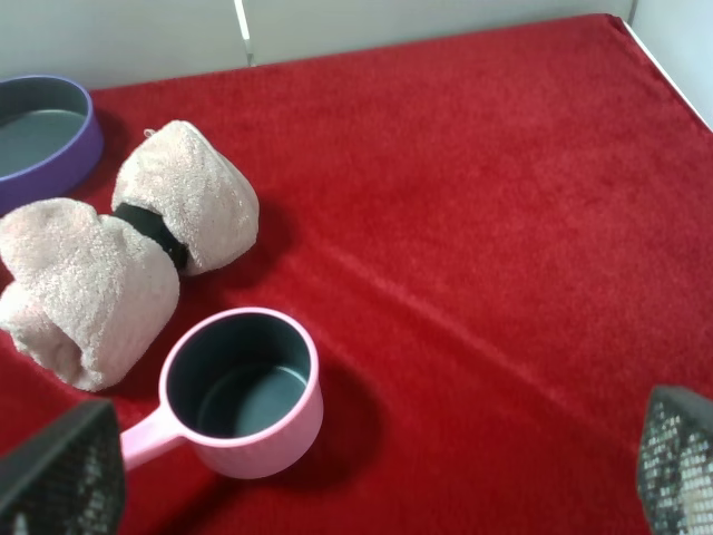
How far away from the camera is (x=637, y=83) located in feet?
1.965

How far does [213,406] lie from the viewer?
411 millimetres

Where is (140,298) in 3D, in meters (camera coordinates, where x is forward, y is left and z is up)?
(0.402, 0.129, -0.018)

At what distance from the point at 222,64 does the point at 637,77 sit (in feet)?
1.252

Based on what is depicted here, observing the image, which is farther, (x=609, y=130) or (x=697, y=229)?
(x=609, y=130)

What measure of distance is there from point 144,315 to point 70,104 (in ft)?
0.955

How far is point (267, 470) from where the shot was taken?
0.373 meters

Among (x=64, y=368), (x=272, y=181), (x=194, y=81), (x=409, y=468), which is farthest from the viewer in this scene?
(x=194, y=81)

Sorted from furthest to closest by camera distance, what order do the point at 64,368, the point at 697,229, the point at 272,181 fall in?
1. the point at 272,181
2. the point at 697,229
3. the point at 64,368

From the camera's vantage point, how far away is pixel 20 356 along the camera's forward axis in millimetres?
445

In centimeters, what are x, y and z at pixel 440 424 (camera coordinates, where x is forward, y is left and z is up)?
(39.6, -4.7, -9.1)

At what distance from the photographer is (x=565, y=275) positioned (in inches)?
18.22

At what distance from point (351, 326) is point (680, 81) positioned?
1.303ft

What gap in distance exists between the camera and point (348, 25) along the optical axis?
0.650 meters

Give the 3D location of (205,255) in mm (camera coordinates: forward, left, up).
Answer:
(448, 101, 8)

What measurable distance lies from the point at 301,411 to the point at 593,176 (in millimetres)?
308

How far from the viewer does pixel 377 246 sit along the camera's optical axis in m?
0.489

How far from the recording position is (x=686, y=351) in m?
0.420

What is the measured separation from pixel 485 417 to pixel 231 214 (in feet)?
0.687

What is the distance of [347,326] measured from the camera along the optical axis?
0.445m

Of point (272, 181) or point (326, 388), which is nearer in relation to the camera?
point (326, 388)

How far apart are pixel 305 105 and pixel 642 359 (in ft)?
1.154

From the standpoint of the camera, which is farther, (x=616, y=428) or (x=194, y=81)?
(x=194, y=81)
